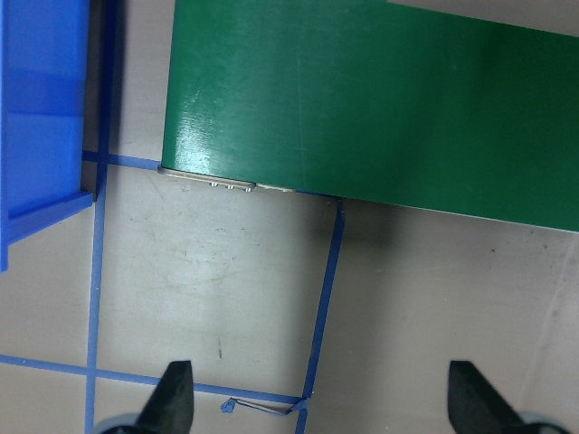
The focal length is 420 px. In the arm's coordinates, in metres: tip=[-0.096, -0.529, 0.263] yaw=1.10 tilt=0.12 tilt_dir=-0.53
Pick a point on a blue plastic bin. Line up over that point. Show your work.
Blue plastic bin: pixel (45, 32)
Spot straight below the gripper: (306, 216)
Error right in the image ≈ -0.197 m
Error up in the image ≈ 0.161 m
Image right, in the arm's axes = (cos(yaw), sin(yaw)) = (cos(1.10), sin(1.10)) = (0.454, 0.891)
Image up, in the arm's axes = (-sin(yaw), cos(yaw)) = (-0.891, 0.454)
Move = error right × image right + error up × image up = -0.197 × (0.454, 0.891) + 0.161 × (-0.891, 0.454) = (-0.233, -0.102) m
Goal = tip + move = (-0.096, -0.529) + (-0.233, -0.102) = (-0.329, -0.631) m
Distance to move = √((-0.233)² + (-0.102)²) = 0.254 m
Lined up to begin with (within 0.02 m)? 0.254 ≥ 0.02, so no
